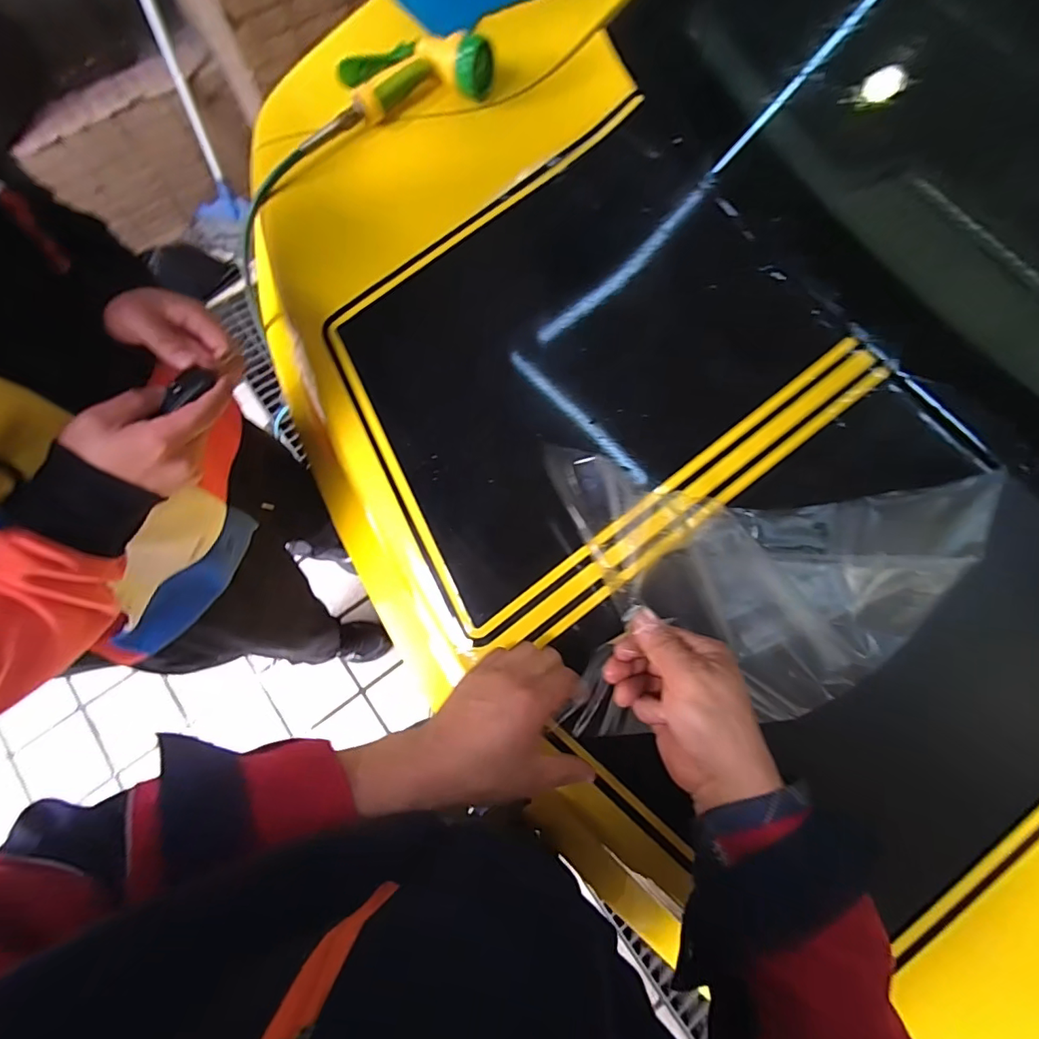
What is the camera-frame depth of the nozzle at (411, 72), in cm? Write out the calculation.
Edge pixels: (341, 84), (494, 53)
Physical span parallel to the image plane ≈ 18.5 cm
Apparent span = √((494 − 341)² + (84 − 53)²) = 156 px
Focal length ≈ 510 px
Distance = focal length × physical span ÷ apparent span = 510 × 18.5 ÷ 156 = 60.5 cm
